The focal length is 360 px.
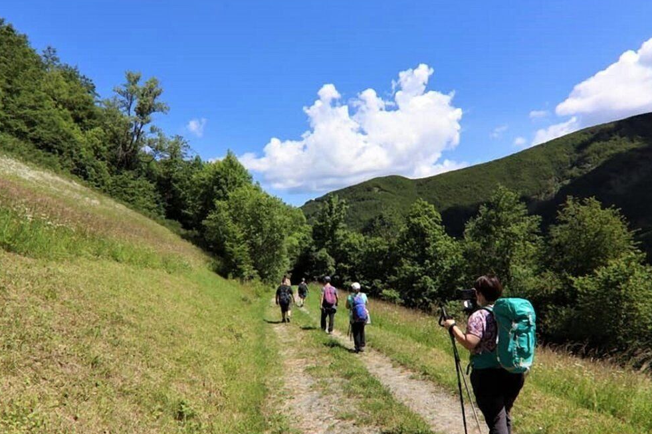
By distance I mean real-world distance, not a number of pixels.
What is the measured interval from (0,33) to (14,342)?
72.1 m

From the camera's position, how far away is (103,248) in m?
12.6

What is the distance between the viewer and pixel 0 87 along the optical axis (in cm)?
3741

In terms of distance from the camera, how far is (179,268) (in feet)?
61.0

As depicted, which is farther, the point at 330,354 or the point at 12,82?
the point at 12,82

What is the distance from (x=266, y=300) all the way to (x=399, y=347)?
17.6 meters

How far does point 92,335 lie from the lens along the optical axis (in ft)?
21.5

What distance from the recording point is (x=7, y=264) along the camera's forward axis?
7.22m

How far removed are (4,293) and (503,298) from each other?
7969mm

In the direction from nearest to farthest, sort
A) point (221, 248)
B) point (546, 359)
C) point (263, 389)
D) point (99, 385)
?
point (99, 385) < point (263, 389) < point (546, 359) < point (221, 248)

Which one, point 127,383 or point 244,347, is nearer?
point 127,383

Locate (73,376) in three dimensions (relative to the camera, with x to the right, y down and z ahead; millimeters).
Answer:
(-3768, 2384, 5174)

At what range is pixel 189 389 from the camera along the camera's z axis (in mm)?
6660

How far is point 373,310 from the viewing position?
18744 mm

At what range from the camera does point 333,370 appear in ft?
30.4

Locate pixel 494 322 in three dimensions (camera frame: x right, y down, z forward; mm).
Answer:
(2050, 1297, 4399)

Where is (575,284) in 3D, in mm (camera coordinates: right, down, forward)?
(20676, 5623, 30203)

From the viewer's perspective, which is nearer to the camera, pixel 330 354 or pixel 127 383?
pixel 127 383

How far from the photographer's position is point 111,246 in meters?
13.3

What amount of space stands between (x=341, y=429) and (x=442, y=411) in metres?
1.98

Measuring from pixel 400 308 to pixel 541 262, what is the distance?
23.5 meters

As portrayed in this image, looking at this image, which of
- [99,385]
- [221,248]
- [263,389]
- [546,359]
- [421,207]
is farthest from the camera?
[421,207]

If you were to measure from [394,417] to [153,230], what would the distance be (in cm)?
2851
